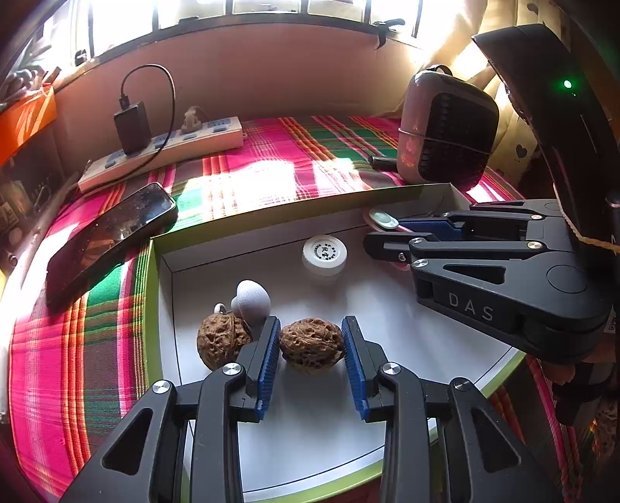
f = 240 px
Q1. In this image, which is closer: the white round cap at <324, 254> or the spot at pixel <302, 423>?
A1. Going with the spot at pixel <302, 423>.

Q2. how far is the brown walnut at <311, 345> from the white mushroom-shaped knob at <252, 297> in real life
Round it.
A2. Roughly 0.04 meters in a straight line.

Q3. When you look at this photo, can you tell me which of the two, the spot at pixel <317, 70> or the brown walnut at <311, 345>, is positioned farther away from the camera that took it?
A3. the spot at pixel <317, 70>

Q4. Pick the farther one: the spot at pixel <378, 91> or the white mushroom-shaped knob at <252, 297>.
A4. The spot at pixel <378, 91> is farther.

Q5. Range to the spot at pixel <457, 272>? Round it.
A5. 0.08 meters or so.

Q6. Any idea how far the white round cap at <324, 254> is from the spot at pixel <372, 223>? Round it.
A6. Around 0.04 meters.

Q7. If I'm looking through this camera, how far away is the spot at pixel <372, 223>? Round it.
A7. Around 0.16 meters.

